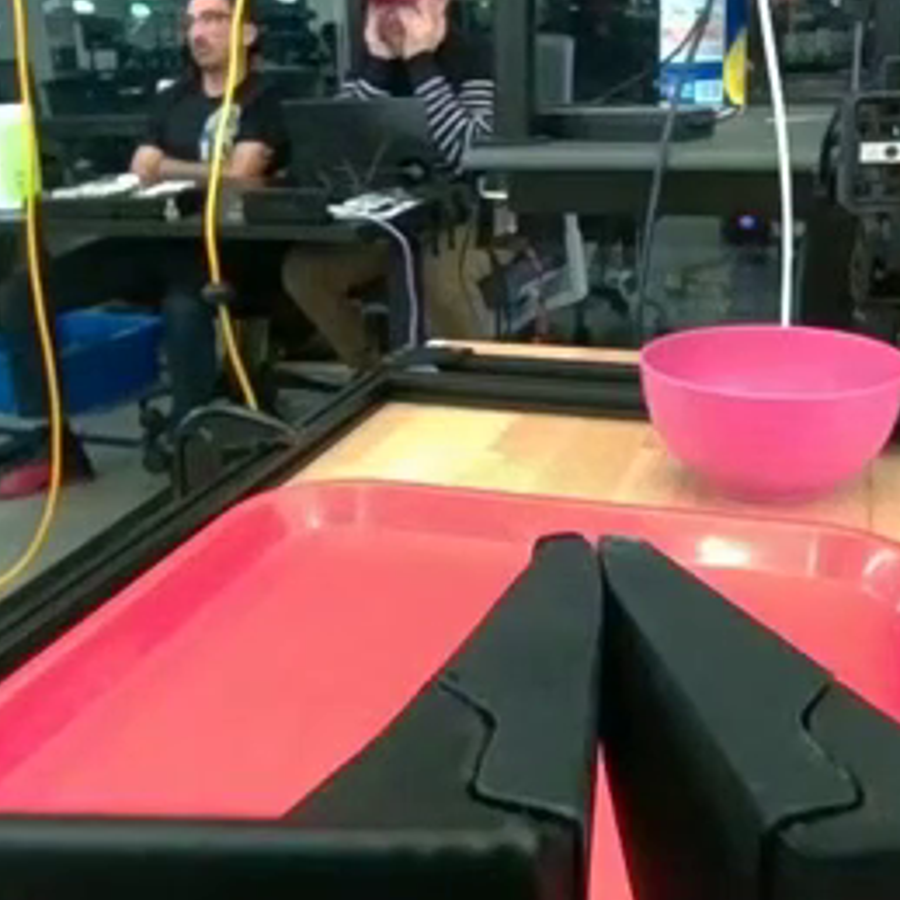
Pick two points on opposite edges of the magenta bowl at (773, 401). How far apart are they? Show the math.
Physical size ≈ 13.1 cm
Edges: (651, 413), (898, 413)
Size in pixels = 898 - 651 = 247 px
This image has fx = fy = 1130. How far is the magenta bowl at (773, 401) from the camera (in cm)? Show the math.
Depth = focal length * physical size / size in pixels = 1130 * 13.1 / 247 = 59.9 cm
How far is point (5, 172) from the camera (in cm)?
237.5
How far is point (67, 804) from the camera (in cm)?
39.8
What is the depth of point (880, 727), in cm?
6.7
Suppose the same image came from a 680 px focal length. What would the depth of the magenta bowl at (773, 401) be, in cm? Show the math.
Depth = focal length * physical size / size in pixels = 680 * 13.1 / 247 = 36.1 cm
